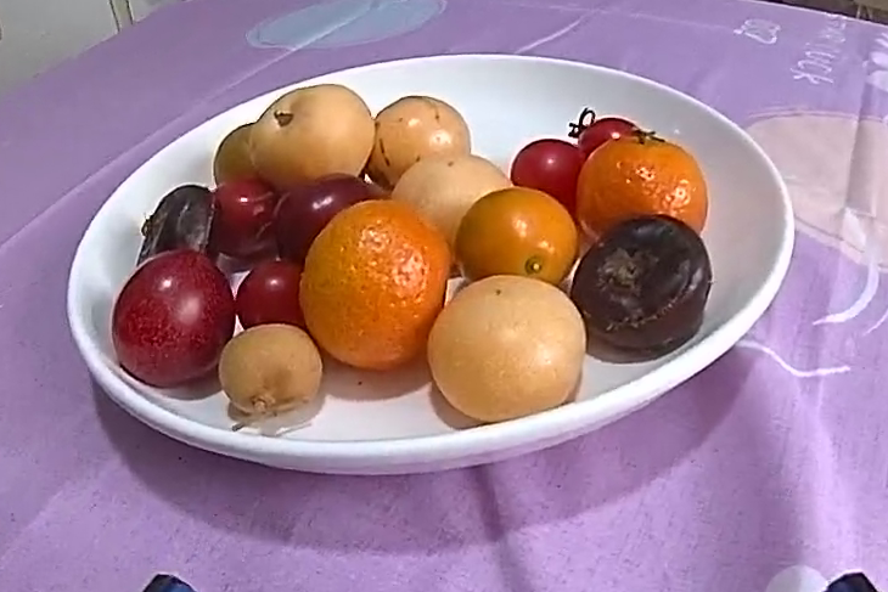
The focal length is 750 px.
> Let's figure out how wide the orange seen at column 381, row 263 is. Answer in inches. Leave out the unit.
1.6
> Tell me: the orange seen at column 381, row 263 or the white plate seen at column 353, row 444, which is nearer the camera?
white plate
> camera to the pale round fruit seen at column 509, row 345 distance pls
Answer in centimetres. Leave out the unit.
19.1
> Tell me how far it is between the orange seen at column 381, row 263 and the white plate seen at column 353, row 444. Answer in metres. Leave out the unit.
0.057
